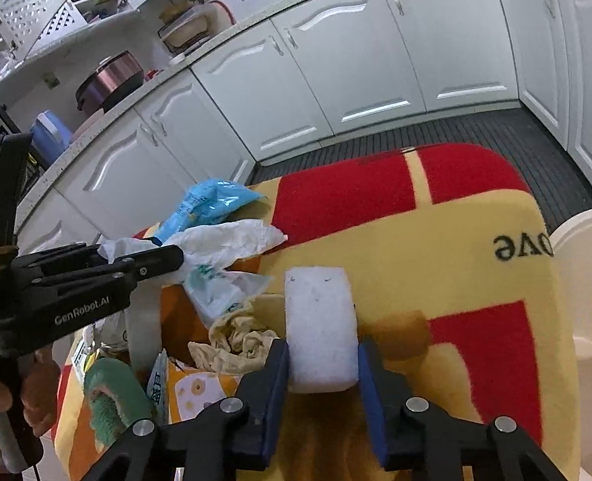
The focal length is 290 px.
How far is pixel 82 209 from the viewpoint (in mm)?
689

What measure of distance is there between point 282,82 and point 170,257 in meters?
1.233

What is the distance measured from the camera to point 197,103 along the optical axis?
1210 millimetres

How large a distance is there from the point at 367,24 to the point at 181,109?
32.90 inches

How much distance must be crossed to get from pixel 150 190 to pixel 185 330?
862 mm

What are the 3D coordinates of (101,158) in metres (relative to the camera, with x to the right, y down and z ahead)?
(-0.614, -0.276, 0.762)

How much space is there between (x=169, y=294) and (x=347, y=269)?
0.504 ft

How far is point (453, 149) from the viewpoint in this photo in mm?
221

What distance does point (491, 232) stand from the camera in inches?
5.94

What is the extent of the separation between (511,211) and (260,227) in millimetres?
175

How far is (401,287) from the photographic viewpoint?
15.9 cm

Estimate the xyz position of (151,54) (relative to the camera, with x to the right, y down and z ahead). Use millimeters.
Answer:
(-897, -1166, 1390)

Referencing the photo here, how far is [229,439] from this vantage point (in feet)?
0.201

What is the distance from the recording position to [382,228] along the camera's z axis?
7.67 inches

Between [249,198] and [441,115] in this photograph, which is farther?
[441,115]

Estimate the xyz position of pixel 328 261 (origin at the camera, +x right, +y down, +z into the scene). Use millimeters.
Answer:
(22, 14, 199)

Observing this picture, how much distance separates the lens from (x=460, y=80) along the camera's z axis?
0.992 metres

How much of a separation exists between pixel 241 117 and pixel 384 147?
70.4cm

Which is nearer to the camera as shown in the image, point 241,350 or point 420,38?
point 241,350

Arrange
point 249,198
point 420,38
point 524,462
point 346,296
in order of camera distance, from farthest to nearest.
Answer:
point 420,38 > point 249,198 > point 346,296 > point 524,462

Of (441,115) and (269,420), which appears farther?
(441,115)

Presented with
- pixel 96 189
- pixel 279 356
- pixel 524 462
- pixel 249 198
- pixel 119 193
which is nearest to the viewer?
pixel 524 462

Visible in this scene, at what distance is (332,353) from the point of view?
4.30 inches
